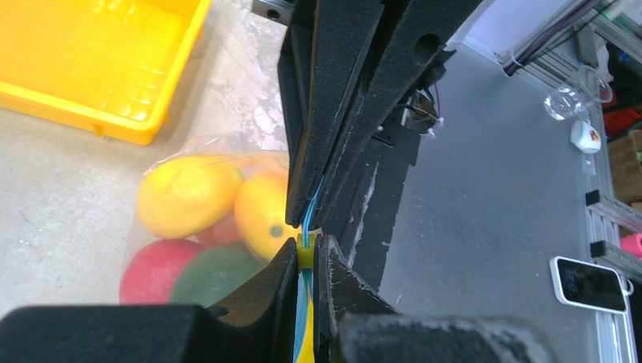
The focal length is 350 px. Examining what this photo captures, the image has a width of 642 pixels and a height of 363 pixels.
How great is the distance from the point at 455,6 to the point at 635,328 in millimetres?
780

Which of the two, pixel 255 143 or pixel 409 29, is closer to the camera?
pixel 409 29

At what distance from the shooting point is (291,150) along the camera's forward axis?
144mm

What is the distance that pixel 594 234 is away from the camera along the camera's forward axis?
64.0 cm

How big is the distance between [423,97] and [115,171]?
47.7 cm

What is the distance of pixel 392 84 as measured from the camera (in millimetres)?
109

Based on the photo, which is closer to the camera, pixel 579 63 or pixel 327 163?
pixel 327 163

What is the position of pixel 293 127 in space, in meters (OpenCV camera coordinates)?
(-0.011, -0.023, 0.147)

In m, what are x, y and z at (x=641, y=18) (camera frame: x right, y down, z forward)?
(0.982, -0.500, 1.024)

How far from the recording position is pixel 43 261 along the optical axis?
340mm

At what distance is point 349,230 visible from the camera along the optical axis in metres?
0.463

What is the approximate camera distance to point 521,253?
55.5 centimetres

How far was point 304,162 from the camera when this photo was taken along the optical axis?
12.1cm

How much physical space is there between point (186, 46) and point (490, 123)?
1.803 ft

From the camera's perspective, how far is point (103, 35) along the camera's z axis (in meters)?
0.454

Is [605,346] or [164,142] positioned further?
[605,346]

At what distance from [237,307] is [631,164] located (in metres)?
2.665

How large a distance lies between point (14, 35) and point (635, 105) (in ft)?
6.138

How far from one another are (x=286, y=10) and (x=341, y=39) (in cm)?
6.2

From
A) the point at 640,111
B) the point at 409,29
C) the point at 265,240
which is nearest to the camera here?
the point at 409,29

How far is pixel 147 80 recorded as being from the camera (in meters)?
0.451

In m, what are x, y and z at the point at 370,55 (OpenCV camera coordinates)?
(0.016, -0.040, 0.109)

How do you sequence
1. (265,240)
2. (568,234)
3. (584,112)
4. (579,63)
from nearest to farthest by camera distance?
(265,240), (568,234), (584,112), (579,63)
